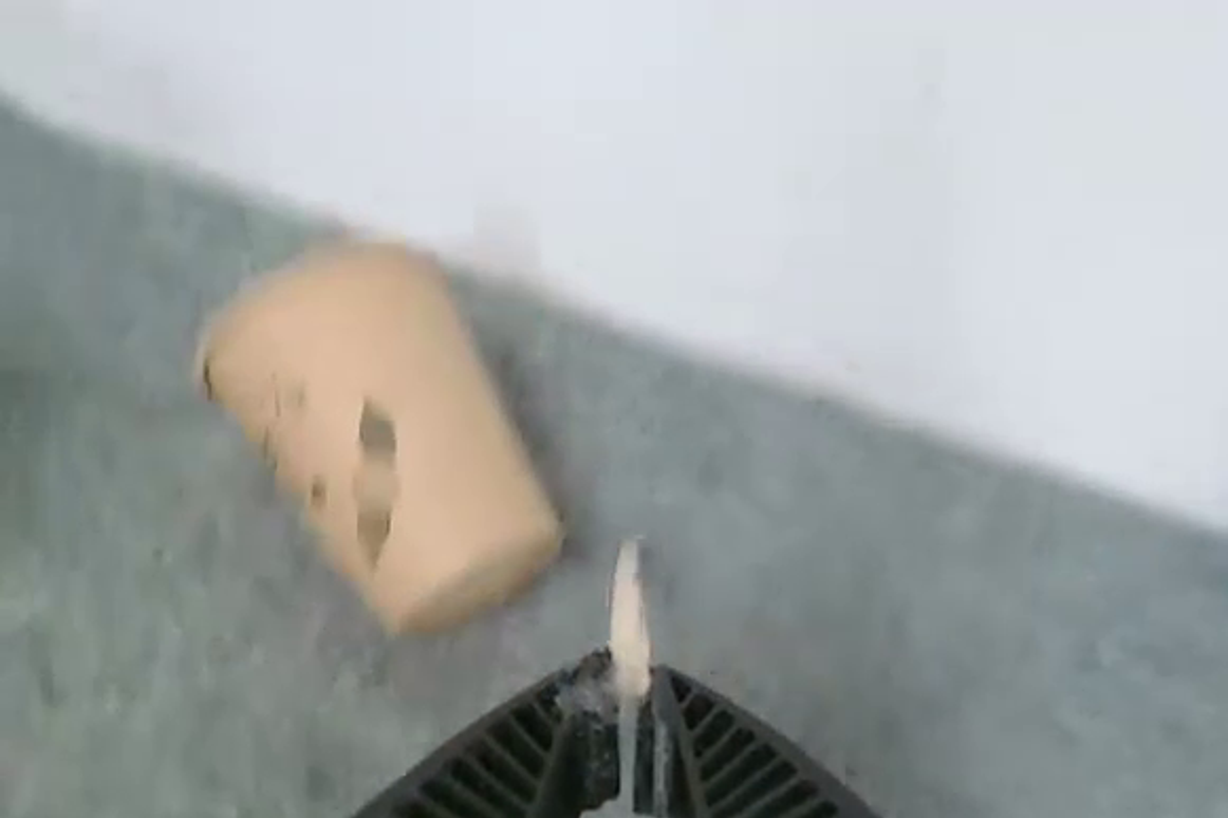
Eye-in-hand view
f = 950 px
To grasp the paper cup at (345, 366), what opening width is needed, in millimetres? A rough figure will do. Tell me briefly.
It measures about 59 millimeters.

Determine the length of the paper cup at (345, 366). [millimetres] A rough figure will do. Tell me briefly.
104 millimeters, roughly.

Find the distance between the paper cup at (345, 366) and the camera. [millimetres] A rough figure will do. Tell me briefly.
I'd say 238 millimeters.

